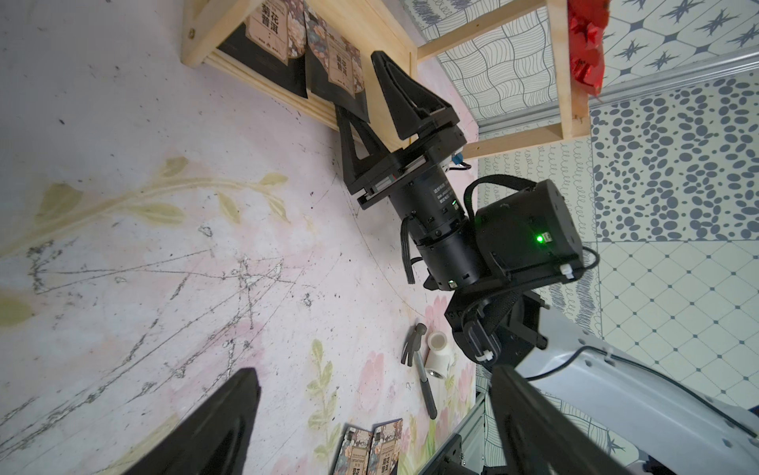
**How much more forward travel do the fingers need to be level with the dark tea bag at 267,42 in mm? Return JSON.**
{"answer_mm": 184}

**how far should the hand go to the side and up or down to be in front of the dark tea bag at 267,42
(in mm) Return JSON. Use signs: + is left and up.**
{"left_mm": 83, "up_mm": 117}

